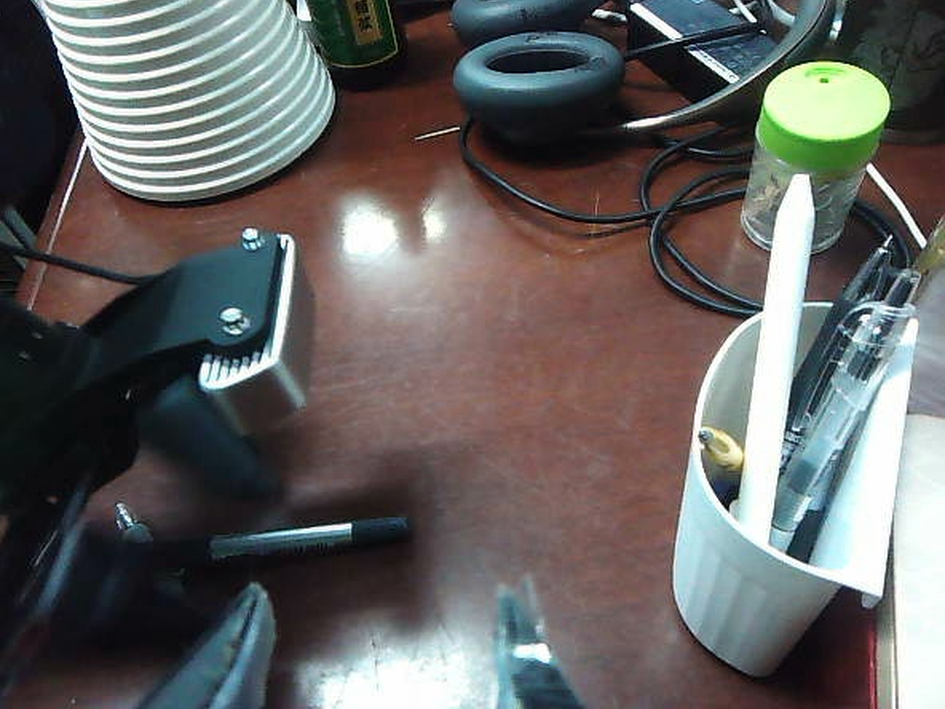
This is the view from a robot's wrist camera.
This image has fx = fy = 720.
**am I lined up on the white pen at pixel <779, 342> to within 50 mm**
Nope

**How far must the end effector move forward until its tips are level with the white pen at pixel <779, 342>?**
12.0 cm

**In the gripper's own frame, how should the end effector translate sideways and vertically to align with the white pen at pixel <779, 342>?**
10.5 cm right, 3.5 cm down

